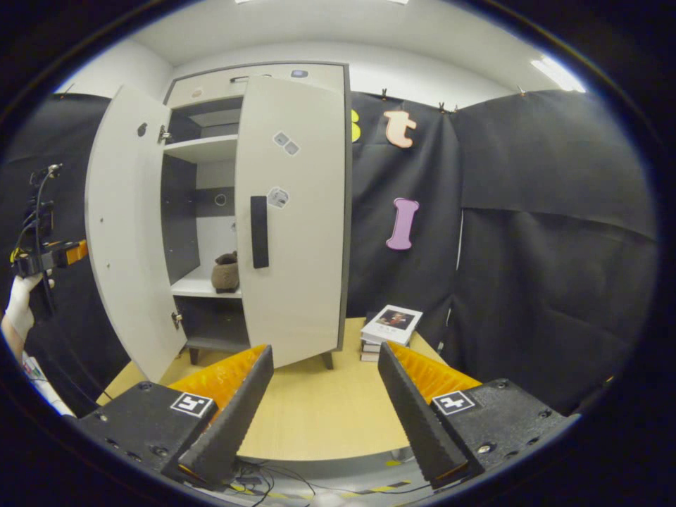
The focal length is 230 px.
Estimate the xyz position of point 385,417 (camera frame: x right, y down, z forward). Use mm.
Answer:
(140, 495, 441)

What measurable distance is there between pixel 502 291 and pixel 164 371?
1390 mm

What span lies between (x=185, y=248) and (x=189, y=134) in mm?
447

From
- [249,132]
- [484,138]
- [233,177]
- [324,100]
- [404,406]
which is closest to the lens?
[404,406]

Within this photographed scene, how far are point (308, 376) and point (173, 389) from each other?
664 mm

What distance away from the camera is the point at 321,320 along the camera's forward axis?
1.871 feet

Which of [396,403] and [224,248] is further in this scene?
[224,248]

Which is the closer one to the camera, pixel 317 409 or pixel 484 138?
pixel 317 409

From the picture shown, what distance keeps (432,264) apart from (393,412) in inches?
37.82

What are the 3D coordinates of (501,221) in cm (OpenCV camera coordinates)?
(82.3, -18.5, 90.7)

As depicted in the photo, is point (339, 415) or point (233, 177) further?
point (233, 177)

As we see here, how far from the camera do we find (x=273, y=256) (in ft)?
1.551

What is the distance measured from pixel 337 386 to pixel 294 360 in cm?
17.3

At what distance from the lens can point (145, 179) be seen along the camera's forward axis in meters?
0.354

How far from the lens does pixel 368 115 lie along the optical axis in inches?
40.98

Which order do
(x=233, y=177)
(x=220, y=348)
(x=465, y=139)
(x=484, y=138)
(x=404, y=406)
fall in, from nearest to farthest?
(x=404, y=406) → (x=220, y=348) → (x=233, y=177) → (x=484, y=138) → (x=465, y=139)

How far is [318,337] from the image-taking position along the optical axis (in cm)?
57.8

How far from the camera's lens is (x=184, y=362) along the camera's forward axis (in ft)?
1.815

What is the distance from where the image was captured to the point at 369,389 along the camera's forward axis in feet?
1.863

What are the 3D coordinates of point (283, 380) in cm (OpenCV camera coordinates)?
(-15.9, 44.2, 57.5)

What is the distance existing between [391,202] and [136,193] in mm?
1106

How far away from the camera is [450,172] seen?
3.698 feet

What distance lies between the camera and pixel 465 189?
1128 mm
